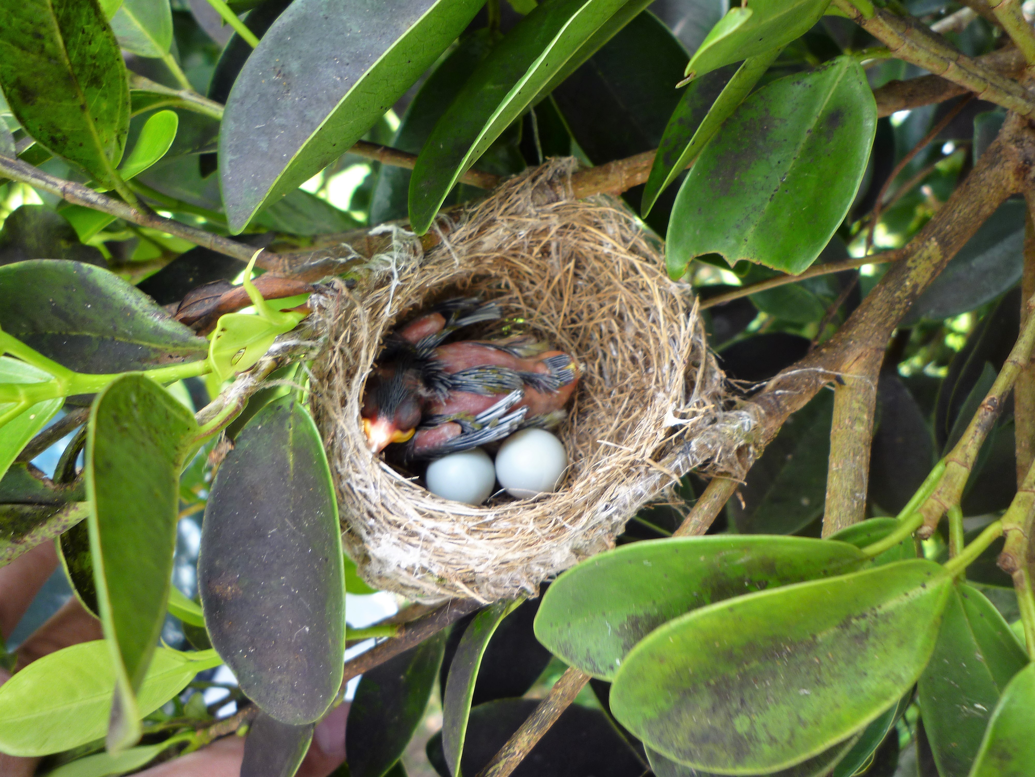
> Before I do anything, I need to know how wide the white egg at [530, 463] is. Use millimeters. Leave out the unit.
15
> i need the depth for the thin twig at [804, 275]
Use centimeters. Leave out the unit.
14
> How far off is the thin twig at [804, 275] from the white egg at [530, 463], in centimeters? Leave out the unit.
7
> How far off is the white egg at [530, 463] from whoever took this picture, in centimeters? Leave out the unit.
17
